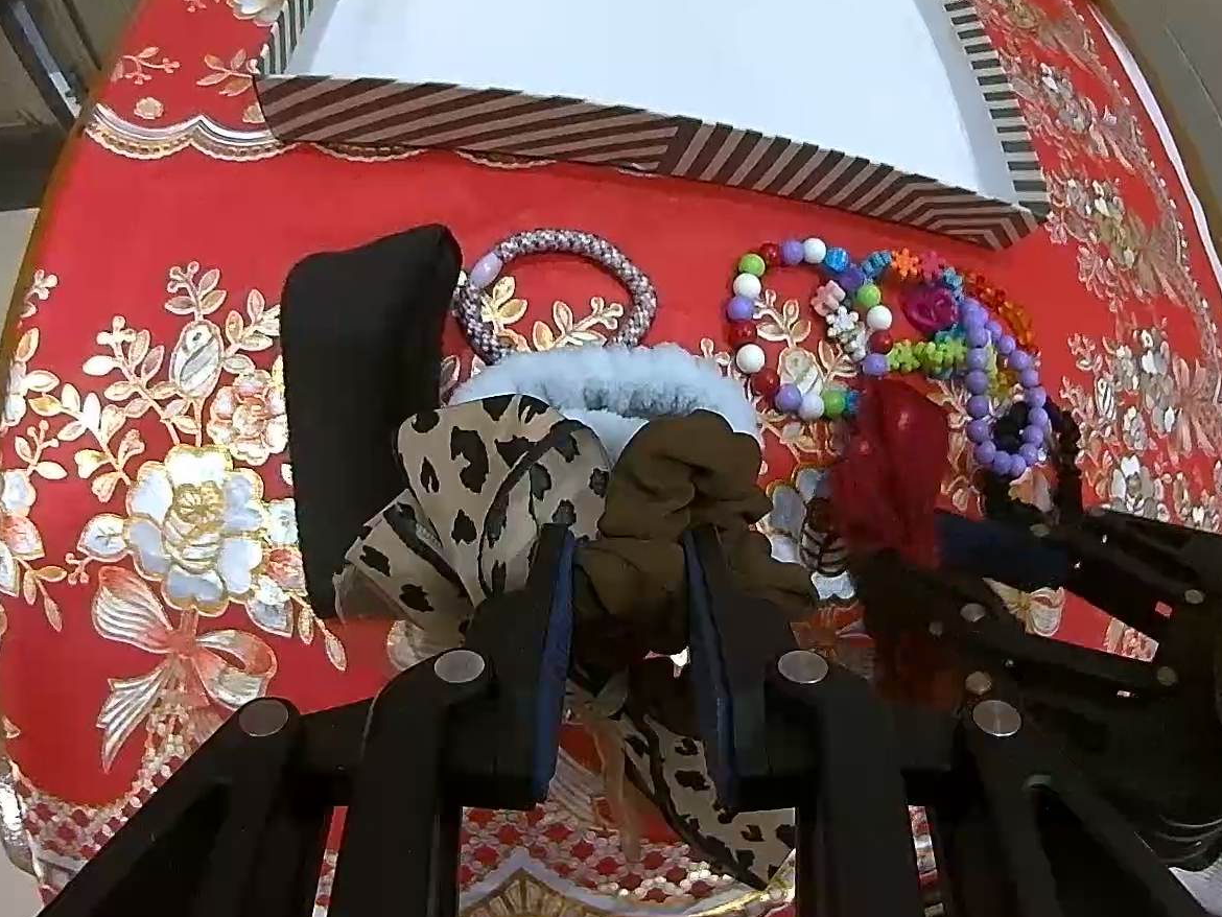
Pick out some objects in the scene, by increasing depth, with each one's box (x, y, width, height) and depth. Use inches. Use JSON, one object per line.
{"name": "leopard print scrunchie", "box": [335, 395, 459, 493], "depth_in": 4.5}
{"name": "beaded hair tie", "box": [451, 229, 206, 136], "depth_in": 7.6}
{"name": "colorful bead bracelet", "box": [725, 237, 326, 243], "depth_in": 8.7}

